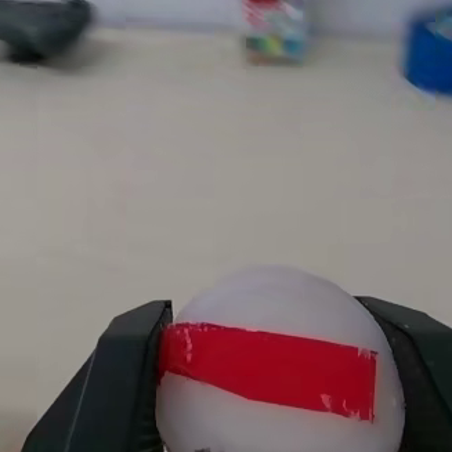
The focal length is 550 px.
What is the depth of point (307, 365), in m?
0.070
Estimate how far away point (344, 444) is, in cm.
6.6
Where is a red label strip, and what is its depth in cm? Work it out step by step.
Position in the image: (299, 372)
Edge pixels: (160, 347), (375, 386)
Size in pixels = sqrt((375 - 160)**2 + (386 - 347)**2) = 219 px
Physical size ~ 2.9 cm
Distance from the camera = focal length * physical size / size in pixels = 550 * 2.9 / 219 = 7.3 cm
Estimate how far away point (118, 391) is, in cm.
6.8
